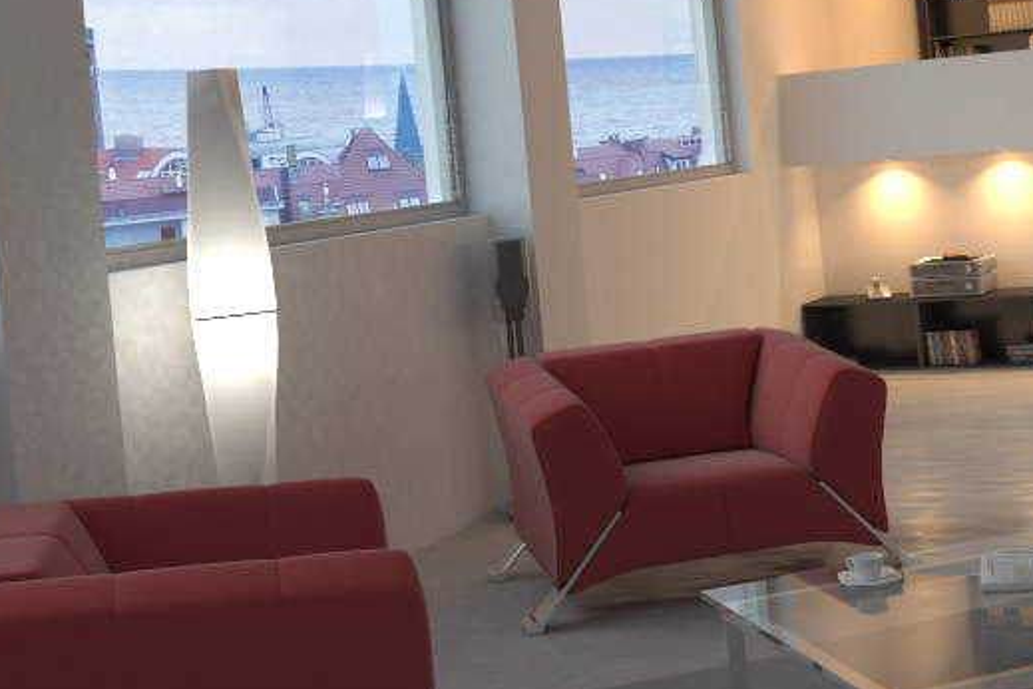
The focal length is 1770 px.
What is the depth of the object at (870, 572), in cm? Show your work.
Opposite edges: (838, 574), (903, 574)
True size ≈ 16.4 cm
Size in the image = 903 - 838 = 65 px
Depth = focal length · true size / size in the image = 1770 · 16.4 / 65 = 446.6 cm
